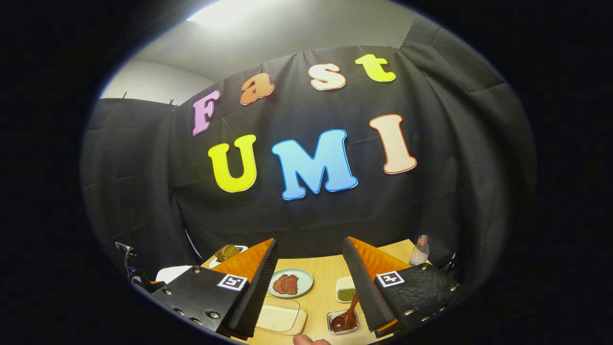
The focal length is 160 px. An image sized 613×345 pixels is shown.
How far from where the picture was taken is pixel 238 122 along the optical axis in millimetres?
737

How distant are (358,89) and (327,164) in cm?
46.9

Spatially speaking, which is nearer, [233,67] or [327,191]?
[327,191]

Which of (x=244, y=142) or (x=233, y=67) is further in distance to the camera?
(x=233, y=67)

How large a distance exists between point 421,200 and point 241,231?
915mm

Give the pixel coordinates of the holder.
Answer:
[336,314]

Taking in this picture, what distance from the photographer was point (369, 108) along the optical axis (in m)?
0.613

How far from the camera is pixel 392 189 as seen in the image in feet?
1.904

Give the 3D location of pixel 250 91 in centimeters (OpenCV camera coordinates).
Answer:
(-33.2, -55.9, 74.1)

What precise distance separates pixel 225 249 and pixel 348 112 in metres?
0.844

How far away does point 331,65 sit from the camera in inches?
26.01

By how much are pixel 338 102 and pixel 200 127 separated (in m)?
0.827

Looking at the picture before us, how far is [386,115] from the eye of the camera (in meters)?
0.592

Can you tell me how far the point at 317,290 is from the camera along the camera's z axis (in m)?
0.403

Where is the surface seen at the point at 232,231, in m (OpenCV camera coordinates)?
(-0.419, 0.359, 0.735)

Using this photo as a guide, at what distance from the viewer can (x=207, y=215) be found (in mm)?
758

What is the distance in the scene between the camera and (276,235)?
0.691m

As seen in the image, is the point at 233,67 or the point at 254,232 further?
the point at 233,67
